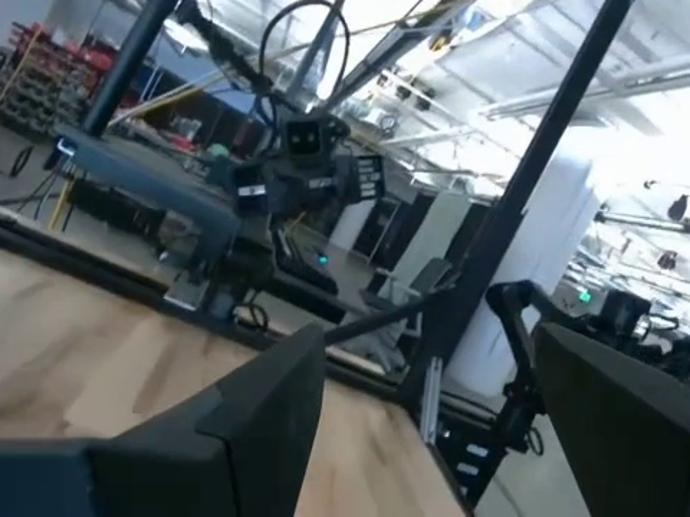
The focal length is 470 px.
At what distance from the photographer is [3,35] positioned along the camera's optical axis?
119.12 inches

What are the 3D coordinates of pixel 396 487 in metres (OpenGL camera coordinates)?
(0.050, -0.223, -0.447)

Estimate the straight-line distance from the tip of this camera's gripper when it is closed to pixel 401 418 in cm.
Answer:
52.5

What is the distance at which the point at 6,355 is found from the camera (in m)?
0.375

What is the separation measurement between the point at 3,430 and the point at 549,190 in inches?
130.89

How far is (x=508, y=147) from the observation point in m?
4.189

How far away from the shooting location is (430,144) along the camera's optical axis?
171.36 inches

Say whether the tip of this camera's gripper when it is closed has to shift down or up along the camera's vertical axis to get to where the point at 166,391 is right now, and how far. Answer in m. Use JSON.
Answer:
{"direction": "down", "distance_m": 0.097}

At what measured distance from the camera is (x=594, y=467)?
77 millimetres

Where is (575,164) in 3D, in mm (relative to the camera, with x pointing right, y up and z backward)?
(1602, 655, -3091)

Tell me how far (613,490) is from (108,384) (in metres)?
0.409

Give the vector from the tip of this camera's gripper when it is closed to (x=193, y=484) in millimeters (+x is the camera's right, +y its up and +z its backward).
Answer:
(-37, -4, 57)

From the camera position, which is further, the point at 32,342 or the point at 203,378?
the point at 203,378

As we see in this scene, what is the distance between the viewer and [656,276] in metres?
3.741

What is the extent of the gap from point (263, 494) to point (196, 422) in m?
0.017

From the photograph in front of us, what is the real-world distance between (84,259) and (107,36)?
3090 millimetres

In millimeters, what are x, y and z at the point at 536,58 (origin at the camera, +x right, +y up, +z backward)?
(1527, 1598, -3571)

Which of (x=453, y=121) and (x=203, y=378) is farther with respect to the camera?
(x=453, y=121)

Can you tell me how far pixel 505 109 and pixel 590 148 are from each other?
1210 millimetres

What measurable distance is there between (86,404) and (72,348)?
0.243 feet

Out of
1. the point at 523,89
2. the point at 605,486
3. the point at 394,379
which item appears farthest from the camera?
the point at 523,89

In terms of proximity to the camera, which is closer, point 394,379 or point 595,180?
point 394,379

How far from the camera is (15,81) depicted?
10.060 ft

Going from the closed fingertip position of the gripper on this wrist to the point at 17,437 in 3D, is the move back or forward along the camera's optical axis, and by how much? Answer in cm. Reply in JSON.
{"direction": "forward", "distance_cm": 20.3}

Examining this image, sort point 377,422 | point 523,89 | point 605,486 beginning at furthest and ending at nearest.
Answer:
1. point 523,89
2. point 377,422
3. point 605,486

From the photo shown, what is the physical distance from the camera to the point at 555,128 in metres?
0.678

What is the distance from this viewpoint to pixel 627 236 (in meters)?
3.858
